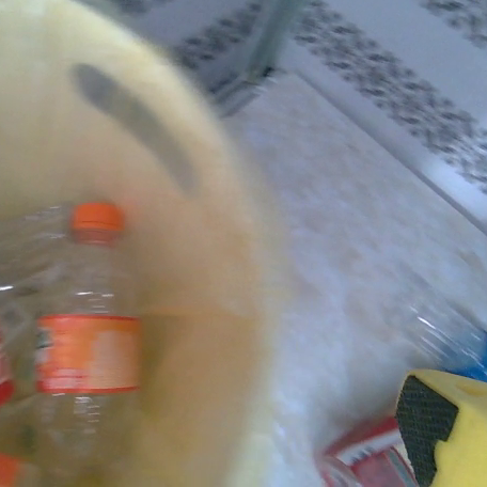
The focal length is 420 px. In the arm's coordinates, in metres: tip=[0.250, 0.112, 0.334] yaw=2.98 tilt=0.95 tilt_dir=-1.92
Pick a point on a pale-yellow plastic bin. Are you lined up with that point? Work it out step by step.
Pale-yellow plastic bin: at (204, 187)
Spot straight below the gripper: (116, 421)
Offset right in the image ≈ 0.021 m
Offset up in the image ≈ 0.091 m
Image right, in the arm's axes = (cos(yaw), sin(yaw)) = (cos(2.98), sin(2.98)) = (-0.987, 0.161)
Image up, in the arm's axes = (-sin(yaw), cos(yaw)) = (-0.161, -0.987)
Move = offset right × image right + offset up × image up = 0.021 × (-0.987, 0.161) + 0.091 × (-0.161, -0.987) = (-0.035, -0.086) m
New position = tip + move = (0.250, 0.112) + (-0.035, -0.086) = (0.215, 0.026) m
Distance to move = √((-0.035)² + (-0.086)²) = 0.093 m
Lined up (within 0.02 m)? 0.093 ≥ 0.02, so no
